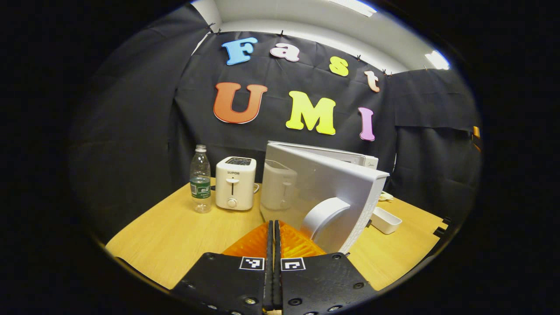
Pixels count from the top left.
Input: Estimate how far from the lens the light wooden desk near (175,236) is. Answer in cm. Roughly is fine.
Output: The light wooden desk near (175,236) sits about 20 centimeters away.
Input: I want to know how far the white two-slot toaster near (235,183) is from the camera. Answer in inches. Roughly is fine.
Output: Estimated at 15 inches.
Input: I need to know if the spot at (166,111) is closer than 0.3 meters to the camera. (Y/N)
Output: N
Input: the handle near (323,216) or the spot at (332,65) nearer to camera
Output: Should be the handle near (323,216).
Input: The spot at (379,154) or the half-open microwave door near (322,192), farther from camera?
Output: The spot at (379,154) is the more distant one.
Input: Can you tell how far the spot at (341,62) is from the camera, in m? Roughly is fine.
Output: The depth is 0.83 meters.
